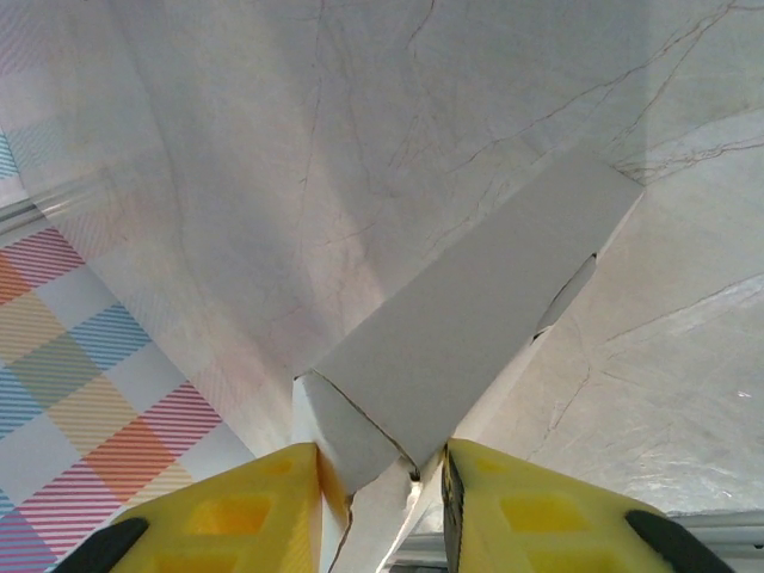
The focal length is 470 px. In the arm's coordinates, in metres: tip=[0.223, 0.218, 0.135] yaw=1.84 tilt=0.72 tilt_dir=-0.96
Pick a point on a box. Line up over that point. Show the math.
Box: pixel (478, 310)
Going straight down, the gripper lands at: (383, 465)
Gap right in the image ≈ -0.001 m
Gap up in the image ≈ 0.014 m
Image right, in the arm's axes = (cos(yaw), sin(yaw)) = (cos(1.84), sin(1.84)) = (-0.266, 0.964)
Image up, in the arm's axes = (-sin(yaw), cos(yaw)) = (-0.964, -0.266)
Move = gap right · image right + gap up · image up = -0.001 · (-0.266, 0.964) + 0.014 · (-0.964, -0.266) = (-0.013, -0.005) m
New position = tip + move = (0.223, 0.218) + (-0.013, -0.005) = (0.210, 0.213) m
Distance to move = √((-0.013)² + (-0.005)²) = 0.014 m
Lined up before moving (within 0.02 m)? 0.014 < 0.02, so yes
